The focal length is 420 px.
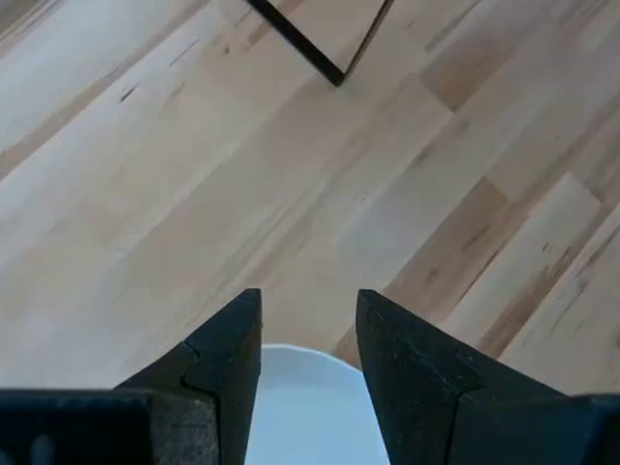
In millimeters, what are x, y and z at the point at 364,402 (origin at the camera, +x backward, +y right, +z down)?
(-261, 33, 105)

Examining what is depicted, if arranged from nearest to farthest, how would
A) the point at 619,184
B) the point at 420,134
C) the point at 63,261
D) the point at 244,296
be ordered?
the point at 244,296 → the point at 63,261 → the point at 420,134 → the point at 619,184

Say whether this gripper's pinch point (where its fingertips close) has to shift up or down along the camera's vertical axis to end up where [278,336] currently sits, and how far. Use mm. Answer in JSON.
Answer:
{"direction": "down", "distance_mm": 46}

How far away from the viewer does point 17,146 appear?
24.8 centimetres

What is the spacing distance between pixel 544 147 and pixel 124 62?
0.304 metres

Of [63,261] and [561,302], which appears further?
[561,302]

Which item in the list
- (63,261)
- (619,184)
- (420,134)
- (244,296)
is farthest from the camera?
(619,184)

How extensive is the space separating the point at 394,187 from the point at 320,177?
0.052m

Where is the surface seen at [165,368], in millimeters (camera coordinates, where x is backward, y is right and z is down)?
(-63, -23, 21)

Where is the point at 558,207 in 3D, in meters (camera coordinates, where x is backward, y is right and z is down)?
(-0.316, 0.179, -0.018)

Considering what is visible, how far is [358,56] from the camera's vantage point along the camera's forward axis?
0.259 meters

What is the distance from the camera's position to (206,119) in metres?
0.274

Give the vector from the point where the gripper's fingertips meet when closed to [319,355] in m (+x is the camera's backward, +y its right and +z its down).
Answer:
(-0.139, 0.004, 0.053)

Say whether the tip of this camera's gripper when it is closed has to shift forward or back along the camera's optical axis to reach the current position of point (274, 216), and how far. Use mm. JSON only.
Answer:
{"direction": "forward", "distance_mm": 165}

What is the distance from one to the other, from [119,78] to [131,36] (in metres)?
0.031

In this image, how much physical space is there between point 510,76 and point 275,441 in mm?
306

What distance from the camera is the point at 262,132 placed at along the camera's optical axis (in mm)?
281

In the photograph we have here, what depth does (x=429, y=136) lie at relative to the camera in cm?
30.4

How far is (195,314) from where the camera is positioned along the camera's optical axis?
25.7 cm

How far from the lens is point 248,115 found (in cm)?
28.1

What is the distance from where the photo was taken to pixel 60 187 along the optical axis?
0.821ft

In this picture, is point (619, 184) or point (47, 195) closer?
point (47, 195)

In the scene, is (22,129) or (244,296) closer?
(244,296)

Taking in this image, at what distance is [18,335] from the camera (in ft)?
0.770

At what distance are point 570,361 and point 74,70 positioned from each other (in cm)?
38.8

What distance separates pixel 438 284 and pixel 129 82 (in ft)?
0.810

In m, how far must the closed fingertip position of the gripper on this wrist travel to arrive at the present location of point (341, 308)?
0.169
